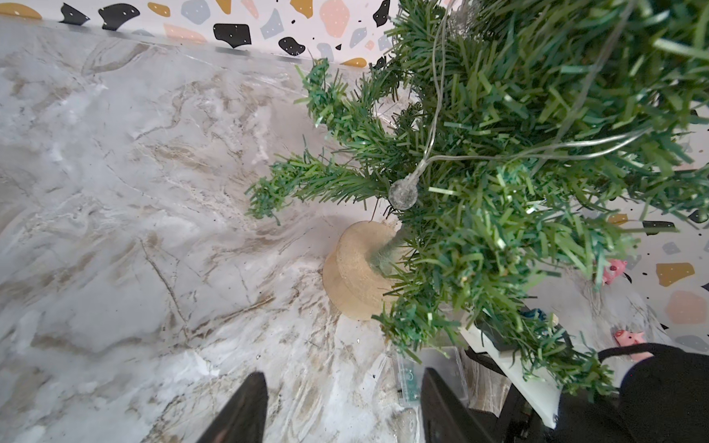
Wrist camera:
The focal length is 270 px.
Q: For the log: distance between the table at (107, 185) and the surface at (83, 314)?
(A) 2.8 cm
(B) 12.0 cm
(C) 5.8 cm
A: B
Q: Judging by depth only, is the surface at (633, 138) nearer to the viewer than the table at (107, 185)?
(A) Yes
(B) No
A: A
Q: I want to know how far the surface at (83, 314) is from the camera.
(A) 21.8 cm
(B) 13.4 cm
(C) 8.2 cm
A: A
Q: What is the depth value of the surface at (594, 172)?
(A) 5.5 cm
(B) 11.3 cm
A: B
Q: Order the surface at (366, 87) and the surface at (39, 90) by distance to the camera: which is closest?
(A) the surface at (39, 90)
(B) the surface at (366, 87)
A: B
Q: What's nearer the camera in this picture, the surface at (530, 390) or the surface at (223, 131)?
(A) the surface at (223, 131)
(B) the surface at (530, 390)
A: B
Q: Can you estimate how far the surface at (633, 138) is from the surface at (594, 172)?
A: 1.7 cm
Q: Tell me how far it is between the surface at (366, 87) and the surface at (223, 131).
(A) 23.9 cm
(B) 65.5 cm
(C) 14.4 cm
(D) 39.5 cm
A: A
